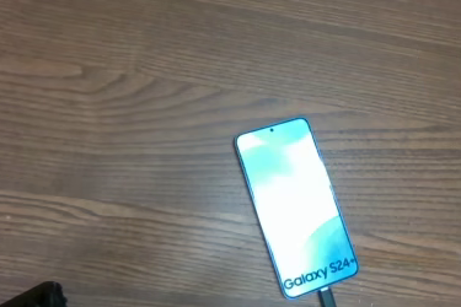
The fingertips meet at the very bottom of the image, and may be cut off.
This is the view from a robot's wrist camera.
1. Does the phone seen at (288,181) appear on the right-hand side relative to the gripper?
yes
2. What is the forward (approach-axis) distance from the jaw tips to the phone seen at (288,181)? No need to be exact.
~0.26 meters
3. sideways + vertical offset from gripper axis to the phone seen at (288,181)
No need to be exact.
0.03 meters to the right; 0.11 meters down
